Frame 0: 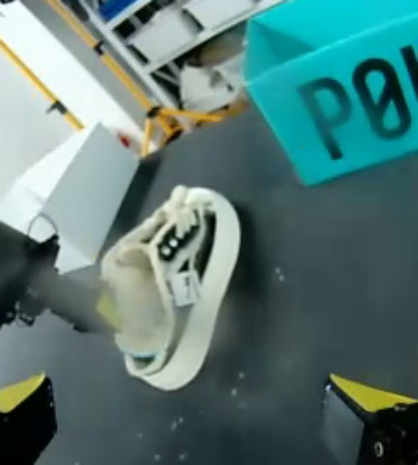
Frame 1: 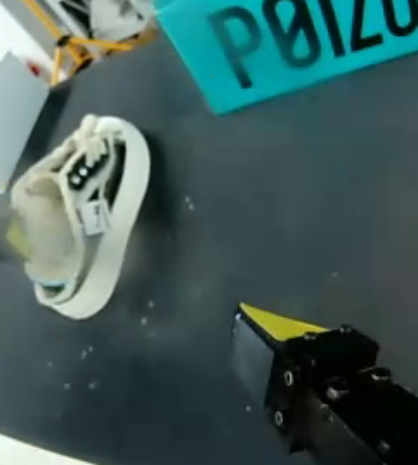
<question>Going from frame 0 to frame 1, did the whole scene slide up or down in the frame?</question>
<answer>up</answer>
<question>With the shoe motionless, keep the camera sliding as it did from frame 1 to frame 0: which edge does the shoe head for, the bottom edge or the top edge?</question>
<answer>the bottom edge</answer>
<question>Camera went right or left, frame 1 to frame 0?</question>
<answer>left</answer>
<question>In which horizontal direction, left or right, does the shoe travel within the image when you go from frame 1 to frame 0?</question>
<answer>right</answer>
